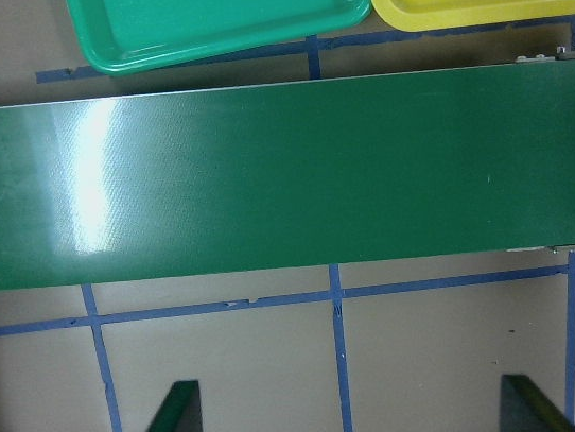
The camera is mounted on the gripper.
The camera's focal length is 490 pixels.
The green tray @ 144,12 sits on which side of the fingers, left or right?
left

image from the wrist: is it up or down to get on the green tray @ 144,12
up

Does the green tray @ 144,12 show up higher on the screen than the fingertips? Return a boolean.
true

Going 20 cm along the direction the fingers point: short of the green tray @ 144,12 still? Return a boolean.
true

